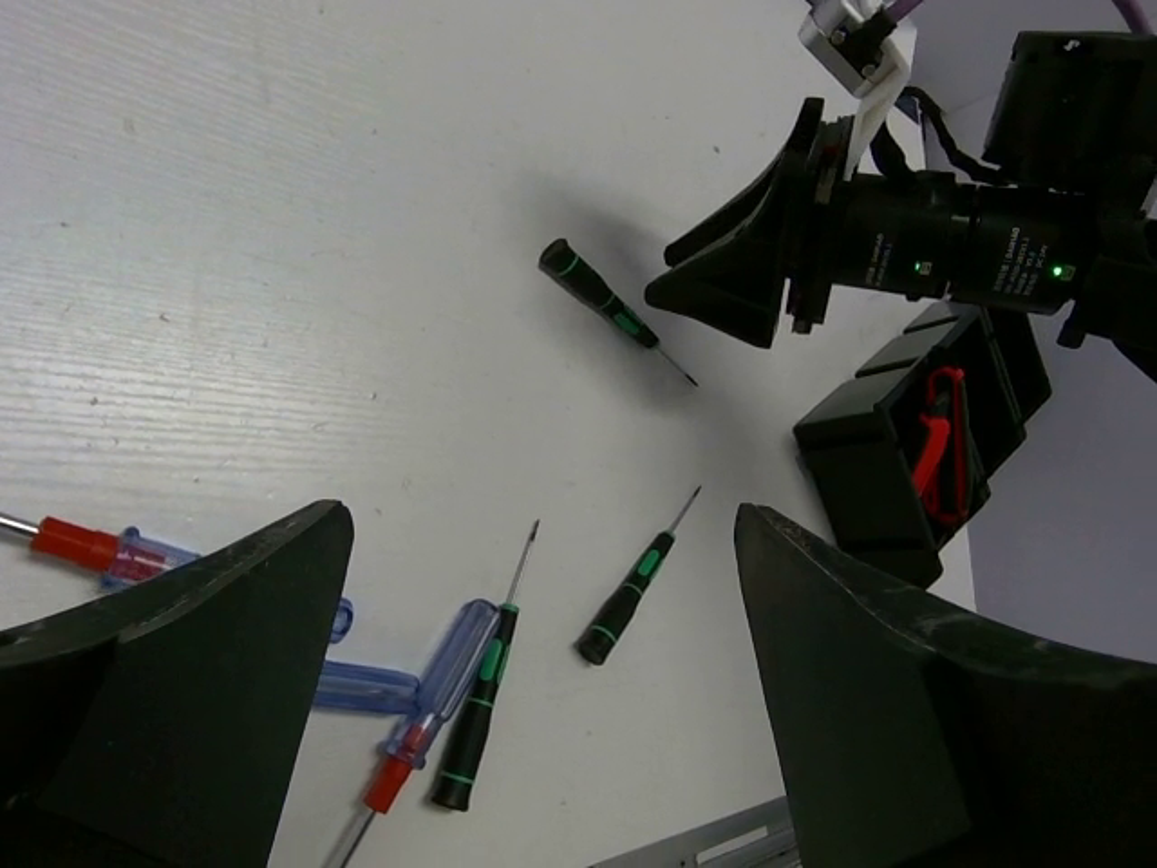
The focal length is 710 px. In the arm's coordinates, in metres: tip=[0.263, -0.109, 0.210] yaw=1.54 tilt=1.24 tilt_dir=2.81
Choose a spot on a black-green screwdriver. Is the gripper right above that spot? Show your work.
Black-green screwdriver: pixel (617, 613)
Where the gripper would land: (246, 566)
Error right in the picture ≈ 0.200 m
Error up in the picture ≈ -0.017 m
Picture right, in the arm's axes = (cos(yaw), sin(yaw)) = (cos(1.54), sin(1.54)) = (0.031, 1.000)
Picture up, in the arm's axes = (-sin(yaw), cos(yaw)) = (-1.000, 0.031)
Move = error right × picture right + error up × picture up = 0.200 × (0.031, 1.000) + (-0.017) × (-1.000, 0.031) = (0.023, 0.199) m
New position = tip + move = (0.263, -0.109) + (0.023, 0.199) = (0.286, 0.090) m
Distance to move = √(0.023² + 0.199²) = 0.200 m
Lined up (within 0.02 m)? 0.200 ≥ 0.02, so no
